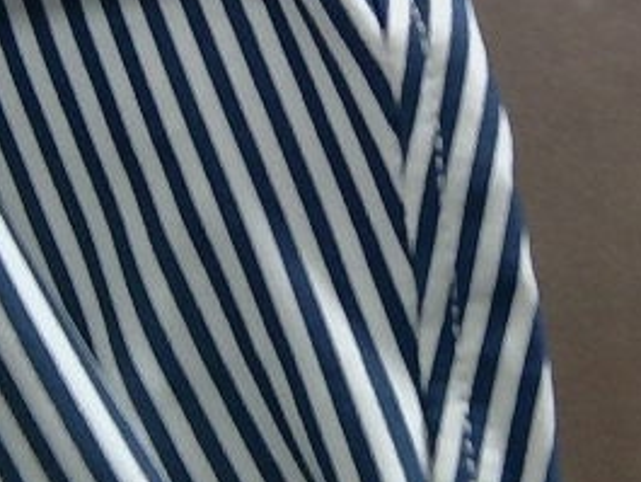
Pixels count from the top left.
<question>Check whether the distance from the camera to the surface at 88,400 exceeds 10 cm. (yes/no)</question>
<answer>Yes</answer>
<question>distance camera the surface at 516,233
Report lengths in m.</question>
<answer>0.165</answer>
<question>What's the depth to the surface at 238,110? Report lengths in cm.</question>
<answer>17.0</answer>
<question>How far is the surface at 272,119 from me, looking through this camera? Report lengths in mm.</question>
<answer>169</answer>
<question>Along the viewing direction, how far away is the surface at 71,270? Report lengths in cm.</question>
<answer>17.5</answer>
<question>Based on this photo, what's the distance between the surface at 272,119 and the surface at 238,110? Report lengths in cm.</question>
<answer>0.5</answer>
